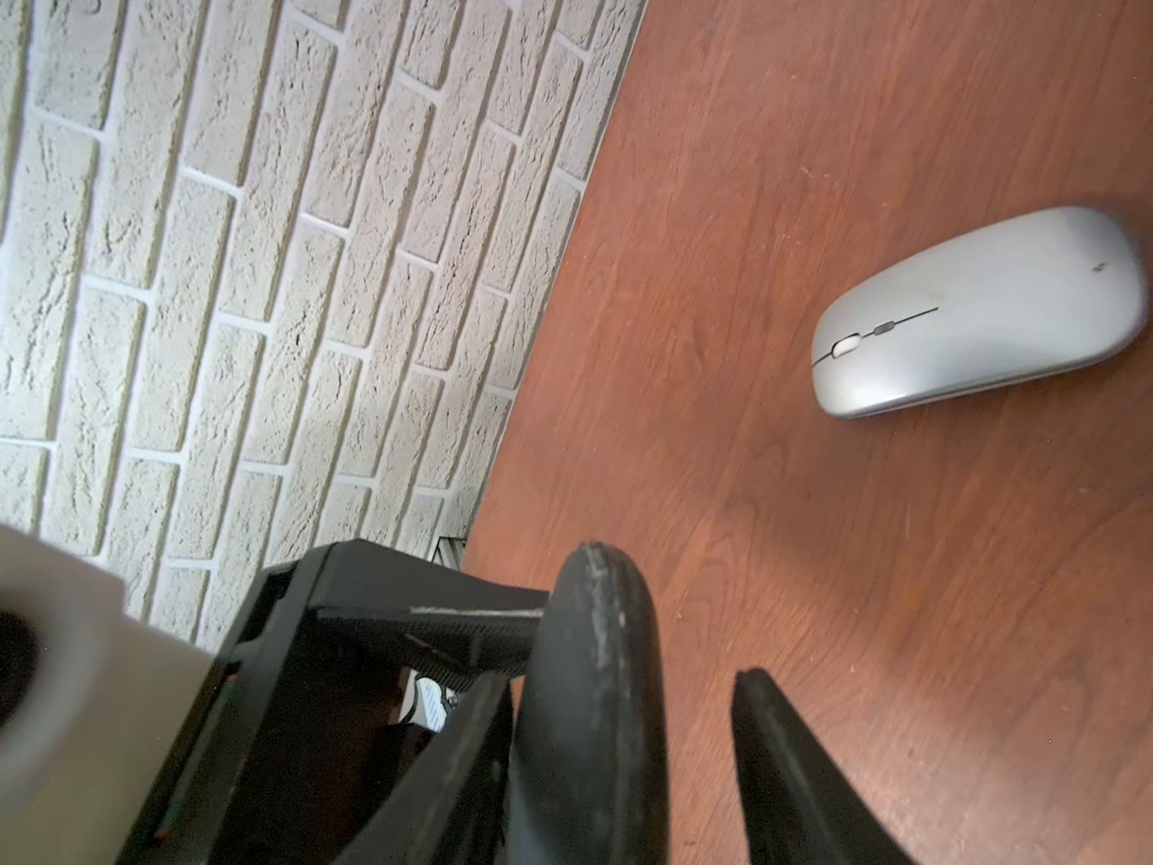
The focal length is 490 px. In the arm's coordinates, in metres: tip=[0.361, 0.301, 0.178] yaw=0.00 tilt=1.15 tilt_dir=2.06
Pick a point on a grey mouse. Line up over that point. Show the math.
Grey mouse: pixel (983, 315)
Spot straight below the gripper: (923, 699)
Error right in the picture ~ 0.064 m
Error up in the picture ~ 0.124 m
Picture right, in the arm's axes = (cos(yaw), sin(yaw)) = (cos(0.00), sin(0.00)) = (1.000, 0.000)
Picture up, in the arm's axes = (-sin(yaw), cos(yaw)) = (0.000, 1.000)
Move = error right * picture right + error up * picture up = 0.064 * (1.000, 0.000) + 0.124 * (0.000, 1.000) = (0.064, 0.124) m
Target = tip + move = (0.361, 0.301) + (0.064, 0.124) = (0.425, 0.425) m
Distance to move = sqrt(0.064**2 + 0.124**2) = 0.140 m
Lined up to begin with (within 0.02 m)? 0.140 >= 0.02, so no
